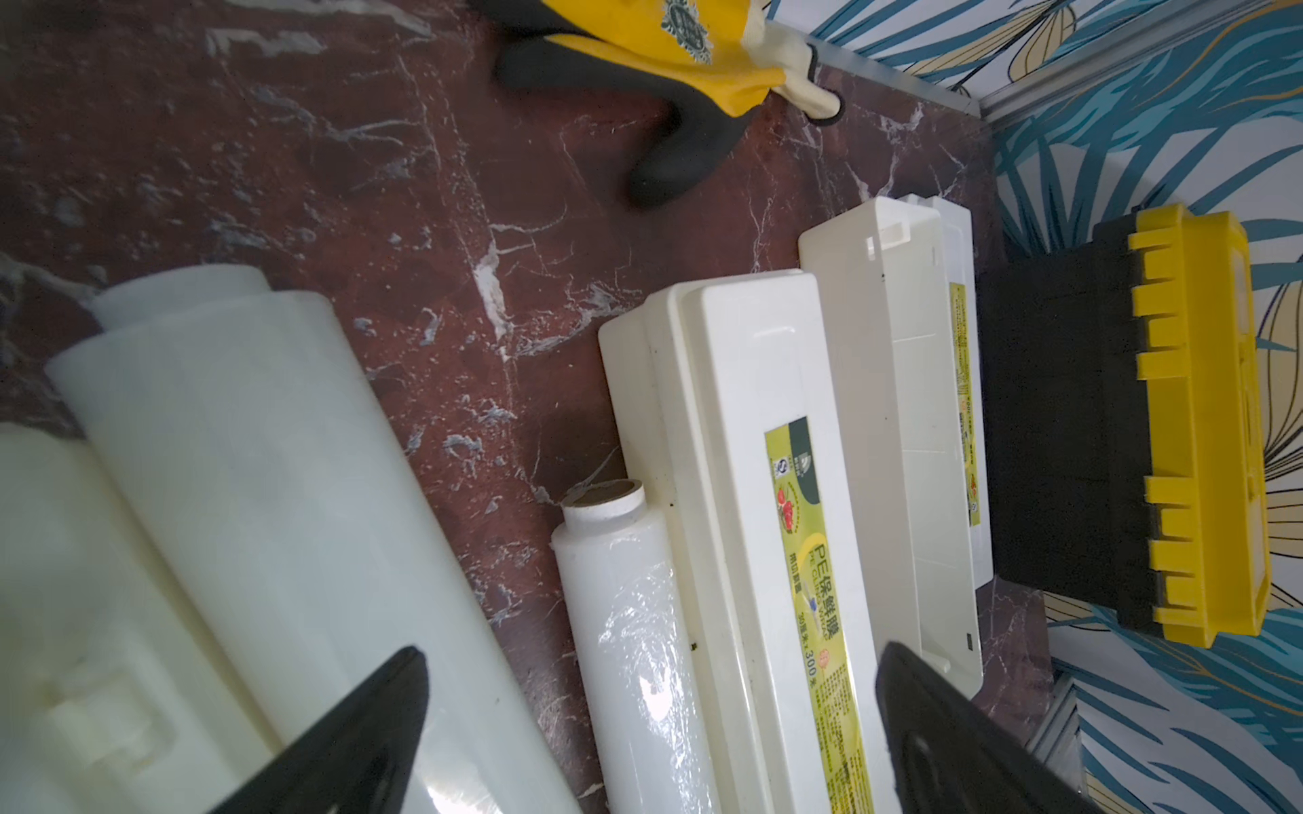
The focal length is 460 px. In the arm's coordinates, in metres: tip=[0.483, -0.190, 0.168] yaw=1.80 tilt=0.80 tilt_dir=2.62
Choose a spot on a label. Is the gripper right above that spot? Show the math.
Label: pixel (794, 479)
Going straight down, the gripper lands at: (473, 545)
Error right in the image ≈ 0.114 m
Error up in the image ≈ 0.029 m
Image right, in the arm's axes = (cos(yaw), sin(yaw)) = (cos(1.80), sin(1.80)) = (-0.227, 0.974)
Image up, in the arm's axes = (-sin(yaw), cos(yaw)) = (-0.974, -0.227)
Move = error right · image right + error up · image up = 0.114 · (-0.227, 0.974) + 0.029 · (-0.974, -0.227) = (-0.054, 0.104) m
New position = tip + move = (0.483, -0.190) + (-0.054, 0.104) = (0.429, -0.086) m
Length of the move = √((-0.054)² + 0.104²) = 0.117 m
Lined up (within 0.02 m)? 0.117 ≥ 0.02, so no
